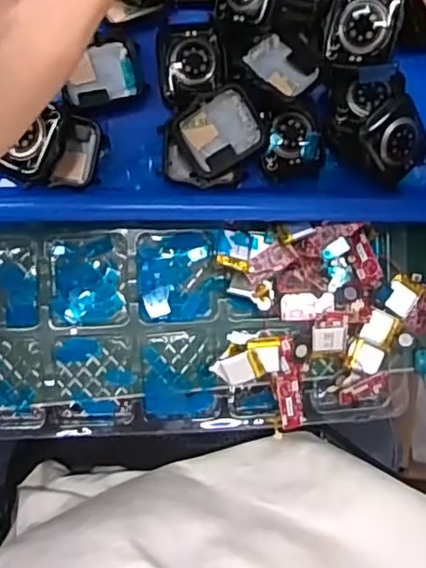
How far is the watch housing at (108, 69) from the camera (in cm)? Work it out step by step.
Edges: (62, 91), (141, 72)
Physical size ≈ 4.2 cm
Size in the image = √((141 − 62)² + (91 − 72)²) = 81 px
Focal length ≈ 610 px
Depth = focal length × physical size / size in the image = 610 × 4.2 / 81 = 31.6 cm
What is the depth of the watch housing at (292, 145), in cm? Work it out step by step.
Edges: (291, 109), (291, 179)
Physical size ≈ 3.7 cm
Size in the image = 179 − 109 = 70 px
Depth = focal length × physical size / size in the image = 610 × 3.7 / 70 = 32.2 cm
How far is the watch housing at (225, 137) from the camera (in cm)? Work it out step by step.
Edges: (188, 153), (254, 109)
Physical size ≈ 4.1 cm
Size in the image = √((254 − 188)² + (153 − 109)²) = 79 px
Depth = focal length × physical size / size in the image = 610 × 4.1 / 79 = 31.7 cm
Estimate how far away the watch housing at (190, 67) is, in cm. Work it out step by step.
Edges: (180, 27), (180, 112)
Physical size ≈ 4.4 cm
Size in the image = 112 − 27 = 85 px
Depth = focal length × physical size / size in the image = 610 × 4.4 / 85 = 31.6 cm
